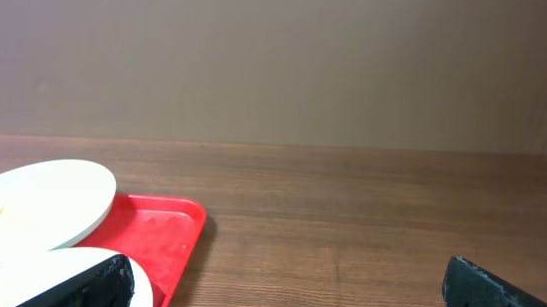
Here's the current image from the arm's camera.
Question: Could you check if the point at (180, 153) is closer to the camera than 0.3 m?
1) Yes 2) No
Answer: 2

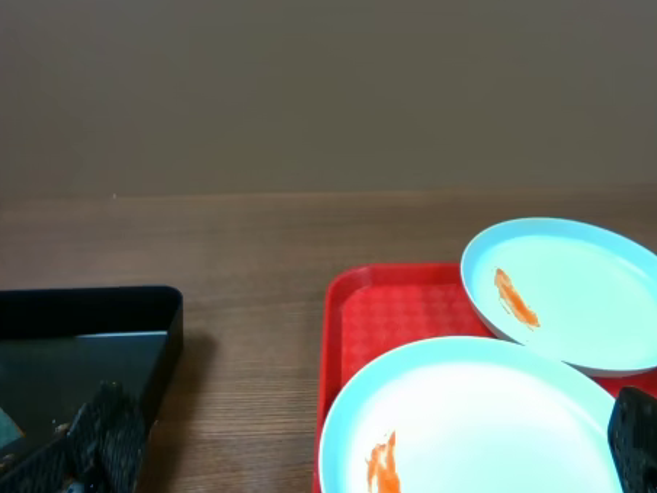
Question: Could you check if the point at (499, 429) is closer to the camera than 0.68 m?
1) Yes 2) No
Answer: 1

